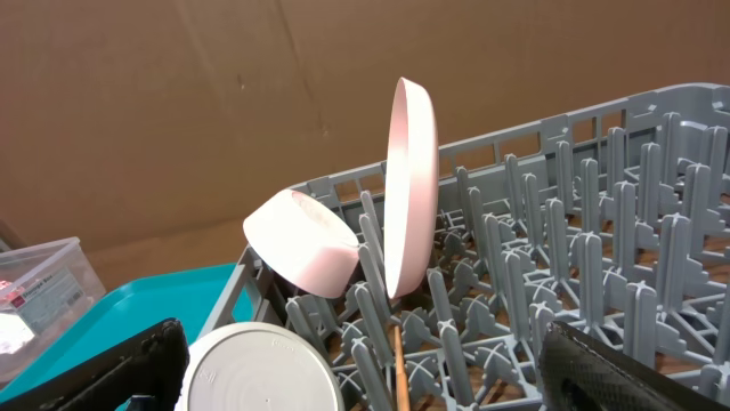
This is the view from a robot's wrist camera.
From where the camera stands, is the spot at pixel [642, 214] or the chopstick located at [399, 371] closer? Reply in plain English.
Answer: The chopstick located at [399, 371] is nearer the lens.
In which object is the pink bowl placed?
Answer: The pink bowl is placed in the grey dish rack.
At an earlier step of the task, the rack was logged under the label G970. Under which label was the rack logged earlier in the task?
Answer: The rack was logged under the label G970.
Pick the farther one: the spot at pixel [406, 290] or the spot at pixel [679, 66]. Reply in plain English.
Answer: Looks like the spot at pixel [679, 66].
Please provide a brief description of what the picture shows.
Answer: The picture shows a grey plastic rack with upright prongs holding pink dishware, with a round white object in front of it, a turquoise tray and a clear plastic container to the left, and dark gripper fingers at the lower edge.
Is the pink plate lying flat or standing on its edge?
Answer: The pink plate is standing on its edge.
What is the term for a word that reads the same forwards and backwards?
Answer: Such a word is called a palindrome.
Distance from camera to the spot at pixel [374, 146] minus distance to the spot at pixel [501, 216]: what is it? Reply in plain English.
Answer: Roughly 17.7 centimetres farther from the camera.
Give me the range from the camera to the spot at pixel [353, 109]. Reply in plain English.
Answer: That's 57.7 centimetres.
